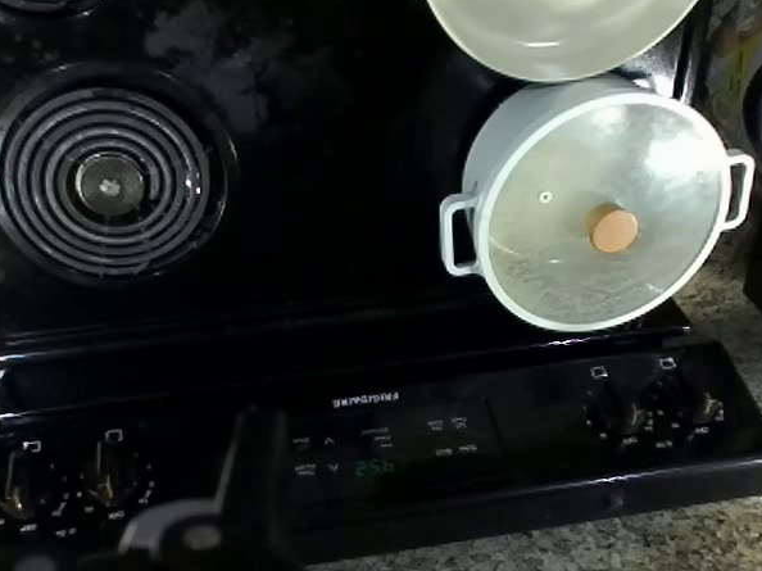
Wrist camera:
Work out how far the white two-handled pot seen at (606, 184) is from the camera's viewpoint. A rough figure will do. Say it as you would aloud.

thirty-four inches

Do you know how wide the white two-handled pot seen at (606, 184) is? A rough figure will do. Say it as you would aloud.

ten inches

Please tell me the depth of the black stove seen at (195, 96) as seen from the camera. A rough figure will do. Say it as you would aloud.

thirty-three inches

